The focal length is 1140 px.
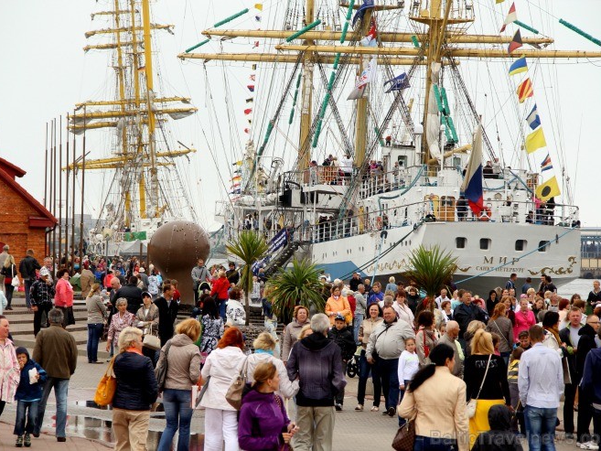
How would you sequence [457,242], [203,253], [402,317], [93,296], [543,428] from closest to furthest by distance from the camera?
[543,428]
[402,317]
[93,296]
[203,253]
[457,242]

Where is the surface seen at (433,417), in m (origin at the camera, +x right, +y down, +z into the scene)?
(1.17, 1.70, 10.03)

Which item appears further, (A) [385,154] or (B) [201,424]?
(A) [385,154]

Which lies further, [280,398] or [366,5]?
[366,5]

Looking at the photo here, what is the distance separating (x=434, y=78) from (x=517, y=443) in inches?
1400

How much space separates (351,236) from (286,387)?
3711 cm

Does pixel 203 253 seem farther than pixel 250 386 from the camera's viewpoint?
Yes

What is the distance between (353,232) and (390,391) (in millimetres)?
32667

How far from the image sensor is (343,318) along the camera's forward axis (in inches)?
714

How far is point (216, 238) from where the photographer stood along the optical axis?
74672 mm

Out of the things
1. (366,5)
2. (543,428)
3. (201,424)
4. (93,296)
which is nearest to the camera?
(543,428)

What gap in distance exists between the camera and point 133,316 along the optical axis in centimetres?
2010

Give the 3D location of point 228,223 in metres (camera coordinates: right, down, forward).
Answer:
(-4.10, -0.10, 64.36)

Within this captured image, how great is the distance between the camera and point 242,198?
6127cm

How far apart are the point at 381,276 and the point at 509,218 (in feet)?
18.6

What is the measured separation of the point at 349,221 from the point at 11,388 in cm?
3980

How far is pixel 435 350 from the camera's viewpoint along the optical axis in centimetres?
1022

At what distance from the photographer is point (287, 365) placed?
1239cm

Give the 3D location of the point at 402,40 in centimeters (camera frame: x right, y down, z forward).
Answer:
(554, -999, 6142)

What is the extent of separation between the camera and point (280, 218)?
5793cm

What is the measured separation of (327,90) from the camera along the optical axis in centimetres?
5988

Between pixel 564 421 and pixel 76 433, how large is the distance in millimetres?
6488

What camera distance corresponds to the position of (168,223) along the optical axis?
26273mm
